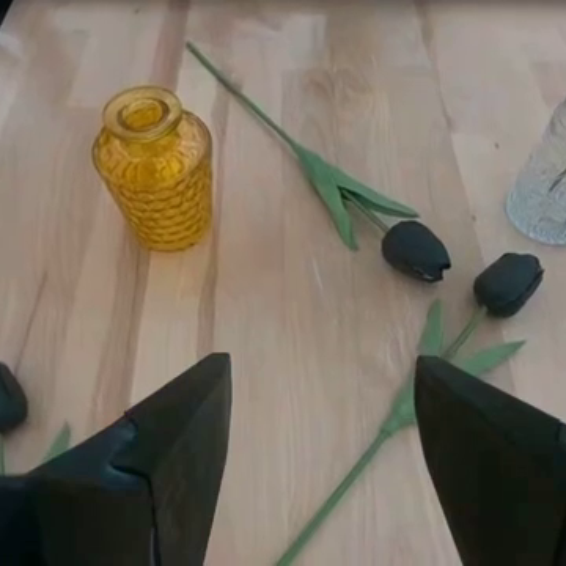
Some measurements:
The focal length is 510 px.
The near-black tulip @ 505,285 is approximately 3cm in width.
In this photo, of the near-black tulip @ 505,285 and the tulip stem @ 373,217, the more distant one is the tulip stem.
Based on the photo, the length of the near-black tulip @ 505,285 is estimated at 5cm.
